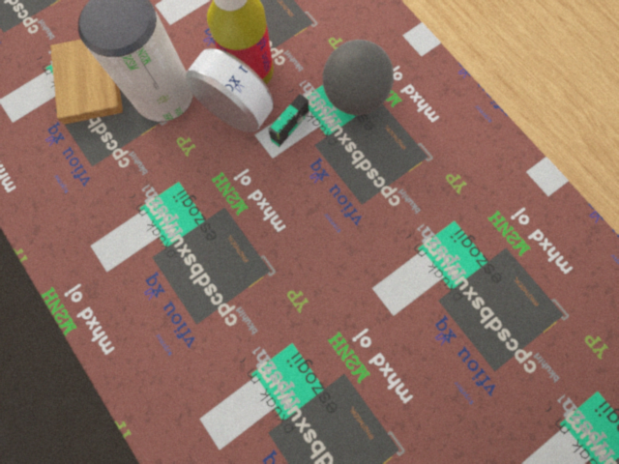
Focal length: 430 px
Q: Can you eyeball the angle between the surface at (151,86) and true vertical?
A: ~0 degrees.
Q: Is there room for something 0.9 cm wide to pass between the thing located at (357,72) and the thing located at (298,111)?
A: Yes.
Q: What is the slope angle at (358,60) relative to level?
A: ~7 degrees.
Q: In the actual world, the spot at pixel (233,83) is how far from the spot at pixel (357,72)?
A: ~11.5 cm.
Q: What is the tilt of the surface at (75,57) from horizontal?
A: ~0 degrees.
